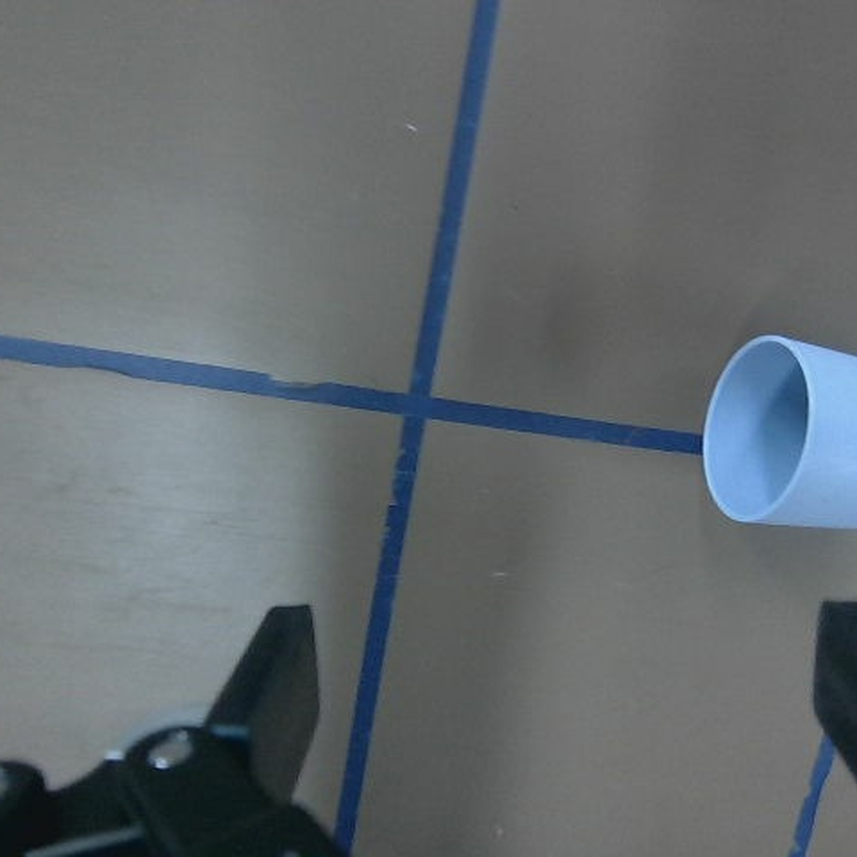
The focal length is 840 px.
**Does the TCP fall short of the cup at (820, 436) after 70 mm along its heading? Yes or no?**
Yes

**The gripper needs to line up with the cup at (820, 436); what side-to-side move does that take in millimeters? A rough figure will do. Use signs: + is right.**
+103

